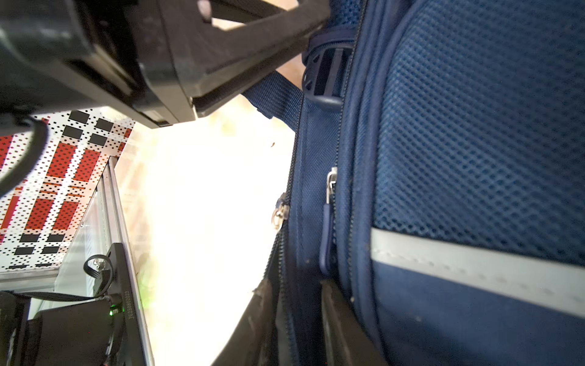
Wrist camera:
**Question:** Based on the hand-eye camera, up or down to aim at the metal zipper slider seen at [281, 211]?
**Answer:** up

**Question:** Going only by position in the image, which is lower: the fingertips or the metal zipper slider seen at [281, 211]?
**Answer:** the fingertips

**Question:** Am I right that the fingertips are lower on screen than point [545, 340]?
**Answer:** no

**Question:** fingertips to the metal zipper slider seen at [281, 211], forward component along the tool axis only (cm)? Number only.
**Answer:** 1.6

